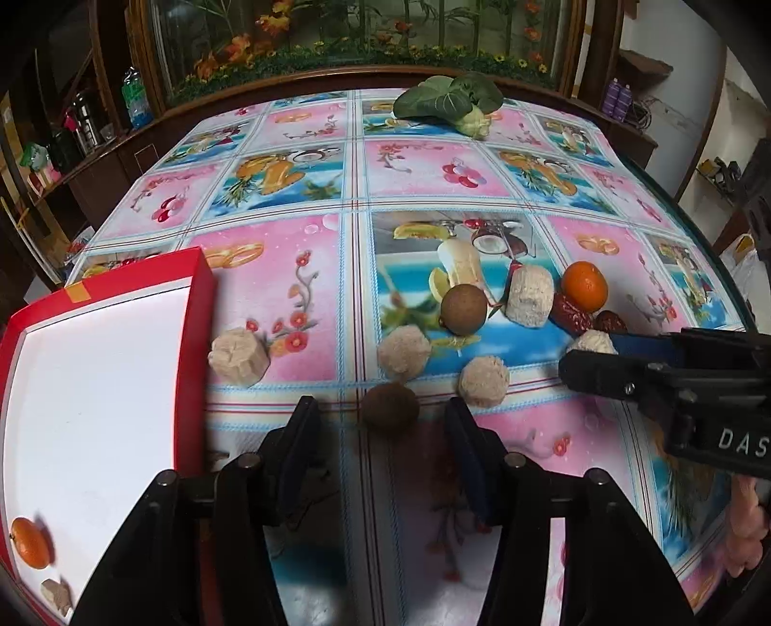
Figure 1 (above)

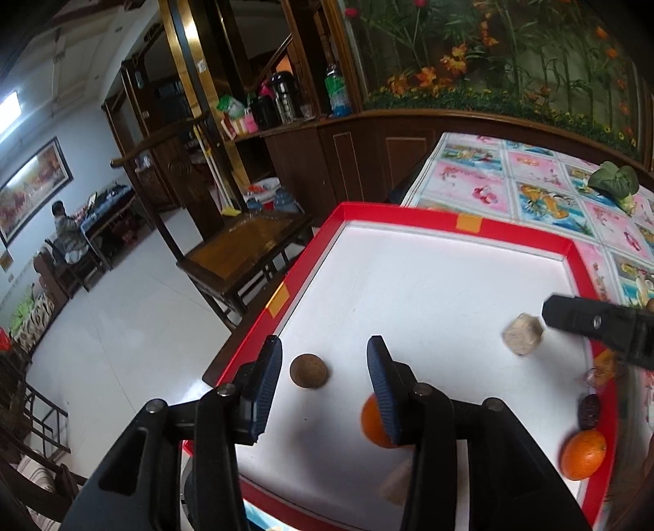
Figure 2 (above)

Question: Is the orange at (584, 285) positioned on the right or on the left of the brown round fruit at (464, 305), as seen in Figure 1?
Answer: right

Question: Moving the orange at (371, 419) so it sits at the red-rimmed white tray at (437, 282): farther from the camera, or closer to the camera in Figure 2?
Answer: farther

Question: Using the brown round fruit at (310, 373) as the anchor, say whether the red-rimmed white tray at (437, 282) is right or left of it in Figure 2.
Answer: right

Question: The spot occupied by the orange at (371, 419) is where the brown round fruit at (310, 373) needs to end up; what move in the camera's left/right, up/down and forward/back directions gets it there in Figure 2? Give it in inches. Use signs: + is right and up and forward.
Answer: 1.2, -0.4, -1.4

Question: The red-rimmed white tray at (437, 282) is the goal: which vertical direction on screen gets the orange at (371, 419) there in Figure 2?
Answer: up

